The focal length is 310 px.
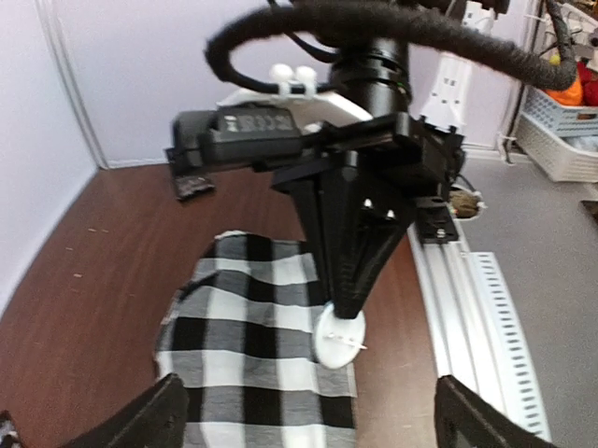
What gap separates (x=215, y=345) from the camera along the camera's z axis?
298mm

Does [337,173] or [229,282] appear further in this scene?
[229,282]

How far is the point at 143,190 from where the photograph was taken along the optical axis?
0.585 metres

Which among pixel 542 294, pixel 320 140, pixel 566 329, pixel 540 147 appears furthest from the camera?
pixel 540 147

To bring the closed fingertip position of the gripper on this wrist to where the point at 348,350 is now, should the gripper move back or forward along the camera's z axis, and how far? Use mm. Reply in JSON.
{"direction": "forward", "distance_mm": 79}

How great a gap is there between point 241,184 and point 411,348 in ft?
1.346

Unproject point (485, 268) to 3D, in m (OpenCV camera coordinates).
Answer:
(0.260, 0.051, 0.409)

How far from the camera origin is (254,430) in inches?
9.48

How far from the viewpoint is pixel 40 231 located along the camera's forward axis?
1.687 feet

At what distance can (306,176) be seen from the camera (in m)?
0.173

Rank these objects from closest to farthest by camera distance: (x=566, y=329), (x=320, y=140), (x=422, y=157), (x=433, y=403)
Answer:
(x=422, y=157) < (x=320, y=140) < (x=433, y=403) < (x=566, y=329)

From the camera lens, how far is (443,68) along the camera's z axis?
36.7 centimetres

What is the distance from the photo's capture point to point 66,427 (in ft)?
0.843

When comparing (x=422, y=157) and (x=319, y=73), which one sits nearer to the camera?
(x=422, y=157)

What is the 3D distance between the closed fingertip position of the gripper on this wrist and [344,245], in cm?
8.3

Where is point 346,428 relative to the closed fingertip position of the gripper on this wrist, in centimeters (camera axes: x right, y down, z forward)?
(3.5, 12.9, 16.0)

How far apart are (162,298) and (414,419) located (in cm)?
35.3

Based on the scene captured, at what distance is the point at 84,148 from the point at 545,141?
43.17 inches

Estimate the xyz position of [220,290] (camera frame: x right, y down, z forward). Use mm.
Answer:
(-98, 64, 342)

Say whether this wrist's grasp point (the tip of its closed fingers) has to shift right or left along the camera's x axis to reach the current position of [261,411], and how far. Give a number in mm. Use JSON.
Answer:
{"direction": "left", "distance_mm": 43}

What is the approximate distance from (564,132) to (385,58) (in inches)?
24.25

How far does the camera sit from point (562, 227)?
1.503 ft

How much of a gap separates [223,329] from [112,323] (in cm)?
19.2

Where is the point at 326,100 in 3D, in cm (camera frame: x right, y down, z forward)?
(0.9, -6.1, 13.6)

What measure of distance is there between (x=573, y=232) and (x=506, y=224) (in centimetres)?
15.7

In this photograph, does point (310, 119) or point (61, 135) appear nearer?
point (310, 119)

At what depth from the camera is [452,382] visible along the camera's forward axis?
0.083 metres
